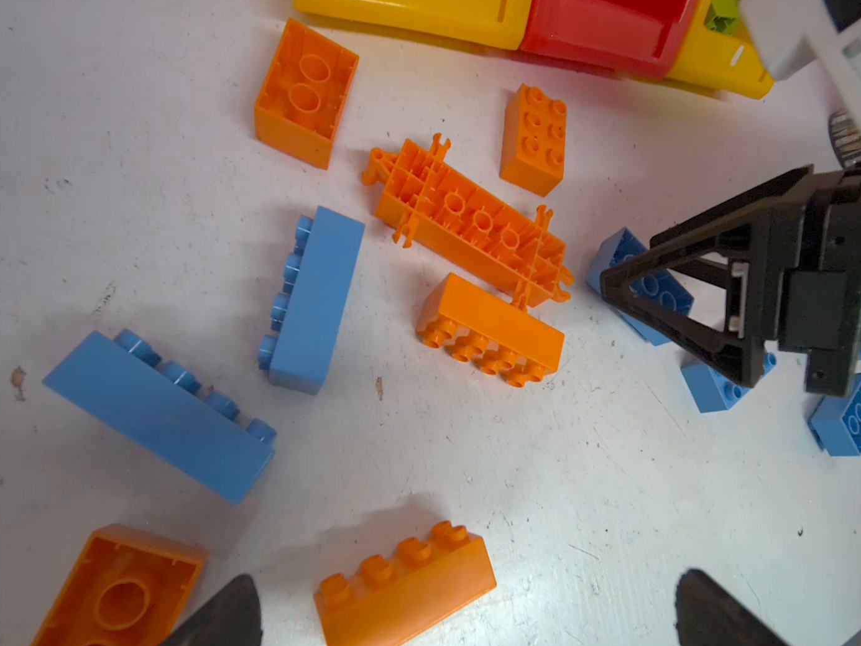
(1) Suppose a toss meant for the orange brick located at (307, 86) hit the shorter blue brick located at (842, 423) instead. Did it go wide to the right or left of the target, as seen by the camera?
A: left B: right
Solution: B: right
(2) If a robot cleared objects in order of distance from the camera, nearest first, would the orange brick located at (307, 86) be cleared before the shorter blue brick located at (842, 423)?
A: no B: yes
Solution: B: yes
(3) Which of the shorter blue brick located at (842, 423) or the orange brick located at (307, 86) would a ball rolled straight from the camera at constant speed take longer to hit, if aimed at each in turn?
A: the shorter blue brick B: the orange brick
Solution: A: the shorter blue brick
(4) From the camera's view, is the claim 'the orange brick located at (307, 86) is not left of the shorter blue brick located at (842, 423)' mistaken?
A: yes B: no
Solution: A: yes
